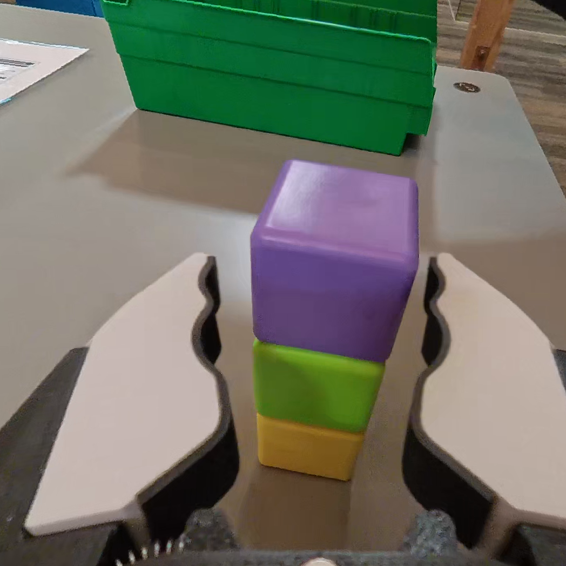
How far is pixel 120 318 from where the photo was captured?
102mm

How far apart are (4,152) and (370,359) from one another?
14.81 inches

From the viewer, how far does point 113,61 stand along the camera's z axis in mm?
549

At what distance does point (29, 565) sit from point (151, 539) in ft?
0.05

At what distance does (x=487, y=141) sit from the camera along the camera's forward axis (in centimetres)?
43.5

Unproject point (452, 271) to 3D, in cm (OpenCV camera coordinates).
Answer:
(4.6, -0.3, 11.2)

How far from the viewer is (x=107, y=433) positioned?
76 mm

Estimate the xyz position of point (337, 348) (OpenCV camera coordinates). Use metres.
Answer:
(0.017, 0.020, 0.128)

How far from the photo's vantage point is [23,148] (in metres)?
0.39

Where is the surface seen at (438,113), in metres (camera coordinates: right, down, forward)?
(0.181, -0.193, 0.484)

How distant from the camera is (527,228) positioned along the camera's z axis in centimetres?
32.5

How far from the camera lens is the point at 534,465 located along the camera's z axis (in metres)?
0.06

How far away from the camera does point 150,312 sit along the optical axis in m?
0.10

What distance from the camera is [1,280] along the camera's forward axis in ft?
0.90
